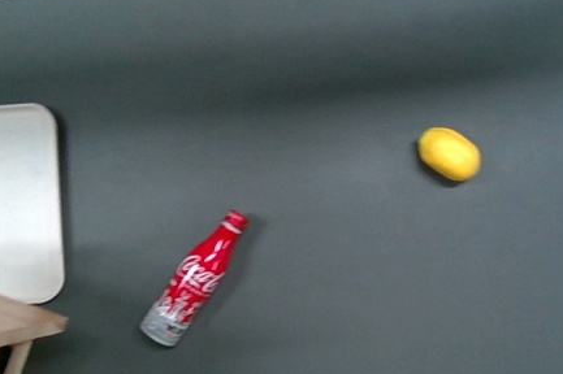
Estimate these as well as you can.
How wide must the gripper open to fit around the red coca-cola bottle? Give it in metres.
About 0.052 m
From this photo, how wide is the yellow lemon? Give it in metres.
About 0.057 m
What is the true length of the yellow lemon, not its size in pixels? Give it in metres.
About 0.082 m
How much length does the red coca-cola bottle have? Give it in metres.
About 0.193 m
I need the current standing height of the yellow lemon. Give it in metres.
About 0.039 m
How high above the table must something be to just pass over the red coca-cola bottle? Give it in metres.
About 0.052 m
